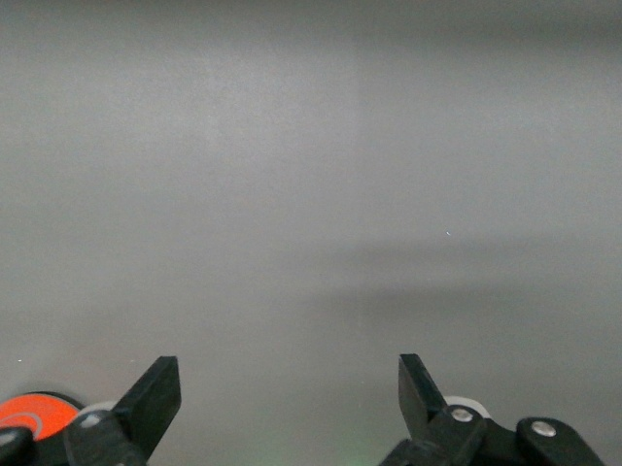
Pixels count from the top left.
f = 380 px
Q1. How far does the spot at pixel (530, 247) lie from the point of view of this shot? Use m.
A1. 0.582 m.

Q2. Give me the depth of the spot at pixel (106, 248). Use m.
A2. 0.575 m.

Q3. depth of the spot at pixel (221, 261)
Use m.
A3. 0.581 m.

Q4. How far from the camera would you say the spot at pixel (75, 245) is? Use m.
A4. 0.574 m.

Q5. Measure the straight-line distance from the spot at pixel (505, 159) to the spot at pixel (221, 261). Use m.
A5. 0.455 m.

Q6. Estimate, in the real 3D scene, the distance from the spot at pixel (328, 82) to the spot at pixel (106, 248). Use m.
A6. 0.416 m.

